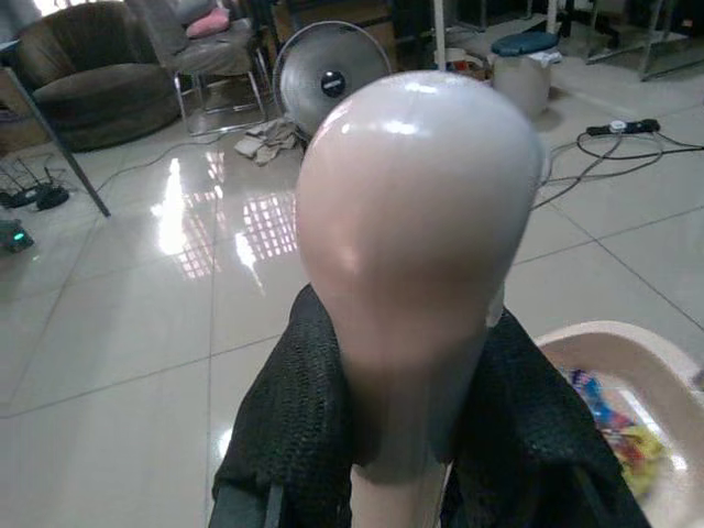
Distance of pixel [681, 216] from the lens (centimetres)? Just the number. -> 108.7
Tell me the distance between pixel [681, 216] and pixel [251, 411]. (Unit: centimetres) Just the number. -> 131.4
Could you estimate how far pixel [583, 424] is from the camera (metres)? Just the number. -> 0.060
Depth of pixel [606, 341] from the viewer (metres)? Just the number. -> 0.474
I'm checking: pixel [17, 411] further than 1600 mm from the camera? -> No
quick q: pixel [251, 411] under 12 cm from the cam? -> Yes
